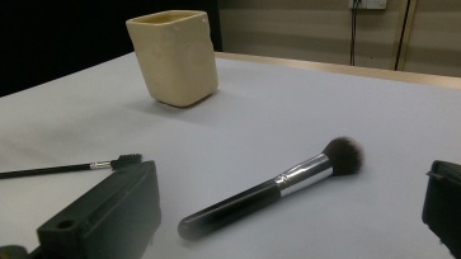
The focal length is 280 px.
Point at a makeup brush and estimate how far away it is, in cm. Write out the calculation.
Pixel: (338, 161)
Edges: (178, 224), (361, 149)
Size in the image = sqrt((361 - 178)^2 + (224 - 149)^2) = 198 px
True size: about 15.7 cm
Depth = focal length * true size / size in the image = 280 * 15.7 / 198 = 22.2 cm
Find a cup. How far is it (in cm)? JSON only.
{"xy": [170, 37], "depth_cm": 31.8}
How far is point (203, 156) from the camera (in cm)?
27.9
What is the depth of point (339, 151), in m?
0.234
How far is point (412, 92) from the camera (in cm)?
36.4
